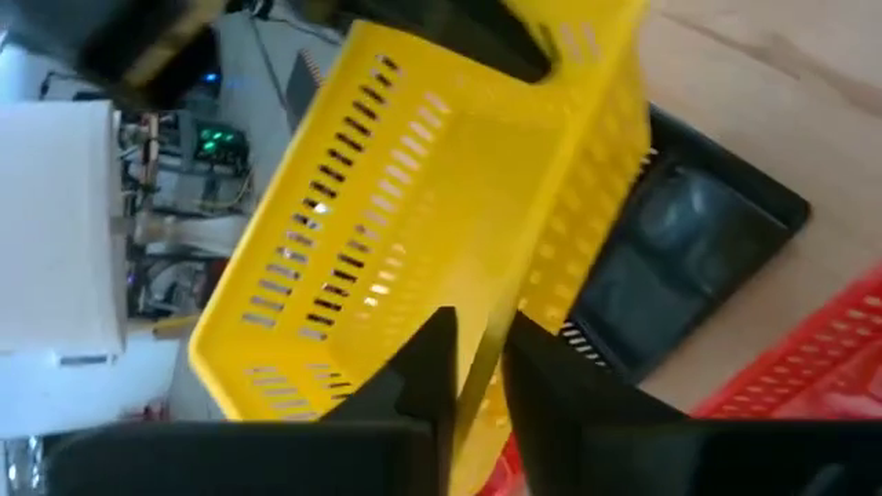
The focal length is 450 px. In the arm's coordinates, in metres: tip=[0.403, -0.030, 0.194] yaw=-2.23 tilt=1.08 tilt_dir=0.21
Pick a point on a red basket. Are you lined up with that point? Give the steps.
Red basket: at (813, 379)
Spot straight below the gripper: (786, 348)
Error right in the picture ≈ 0.011 m
Error up in the picture ≈ -0.014 m
Picture right, in the arm's axes = (cos(yaw), sin(yaw)) = (cos(-2.23), sin(-2.23)) = (-0.612, -0.790)
Picture up, in the arm's axes = (-sin(yaw), cos(yaw)) = (0.790, -0.612)
Move = error right · picture right + error up · picture up = 0.011 · (-0.612, -0.790) + (-0.014) · (0.790, -0.612) = (-0.018, 0.000) m
New position = tip + move = (0.403, -0.030) + (-0.018, 0.000) = (0.385, -0.030) m
Length of the move = √((-0.018)² + 0.000²) = 0.018 m
Lined up (within 0.02 m)? 0.018 < 0.02, so yes
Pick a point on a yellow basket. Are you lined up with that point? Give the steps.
Yellow basket: at (458, 172)
Spot straight below the gripper: (786, 348)
Error right in the picture ≈ -0.061 m
Error up in the picture ≈ 0.074 m
Picture right, in the arm's axes = (cos(yaw), sin(yaw)) = (cos(-2.23), sin(-2.23)) = (-0.612, -0.790)
Picture up, in the arm's axes = (-sin(yaw), cos(yaw)) = (0.790, -0.612)
Move = error right · picture right + error up · picture up = -0.061 · (-0.612, -0.790) + 0.074 · (0.790, -0.612) = (0.096, 0.003) m
New position = tip + move = (0.403, -0.030) + (0.096, 0.003) = (0.499, -0.027) m
Length of the move = √(0.096² + 0.003²) = 0.096 m
Lined up (within 0.02 m)? 0.096 ≥ 0.02, so no
